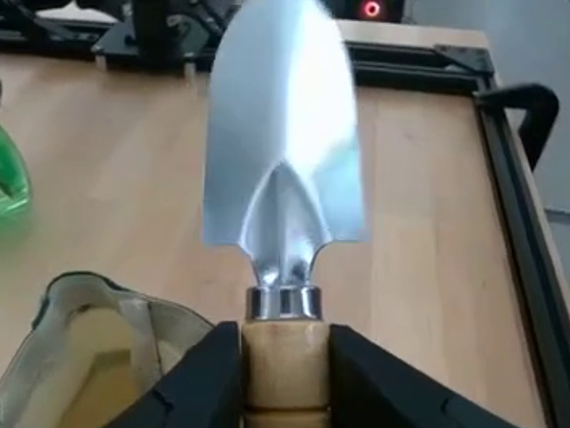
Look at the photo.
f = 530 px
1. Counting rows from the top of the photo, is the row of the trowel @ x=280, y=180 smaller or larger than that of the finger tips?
smaller
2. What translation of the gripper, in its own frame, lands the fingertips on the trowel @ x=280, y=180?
left: 0.002 m; up: 0.033 m; forward: 0.012 m
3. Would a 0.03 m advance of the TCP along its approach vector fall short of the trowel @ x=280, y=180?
no
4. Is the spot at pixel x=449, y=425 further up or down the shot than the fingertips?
down
